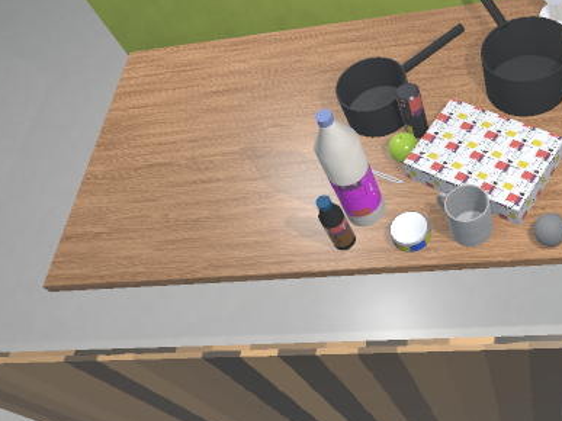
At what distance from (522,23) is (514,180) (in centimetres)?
41.3

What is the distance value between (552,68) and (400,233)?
1.846ft

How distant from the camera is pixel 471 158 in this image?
125.4 centimetres

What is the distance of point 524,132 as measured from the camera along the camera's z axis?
1.241 m

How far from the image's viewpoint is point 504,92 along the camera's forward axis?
1.299 m

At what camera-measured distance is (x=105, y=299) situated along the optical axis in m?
2.590

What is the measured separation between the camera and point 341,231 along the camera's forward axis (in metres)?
1.258

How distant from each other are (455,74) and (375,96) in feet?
0.670

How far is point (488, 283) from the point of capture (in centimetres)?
201.1

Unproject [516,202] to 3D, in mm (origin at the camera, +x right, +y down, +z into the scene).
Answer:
(467, -19, 1158)

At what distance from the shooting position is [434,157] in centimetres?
129.1

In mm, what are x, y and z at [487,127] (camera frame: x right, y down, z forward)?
(448, -184, 1285)

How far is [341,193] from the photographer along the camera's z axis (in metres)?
1.239

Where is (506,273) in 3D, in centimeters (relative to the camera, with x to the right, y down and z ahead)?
(77.6, 21.5, 200.7)

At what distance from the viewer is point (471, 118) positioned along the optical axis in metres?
1.313
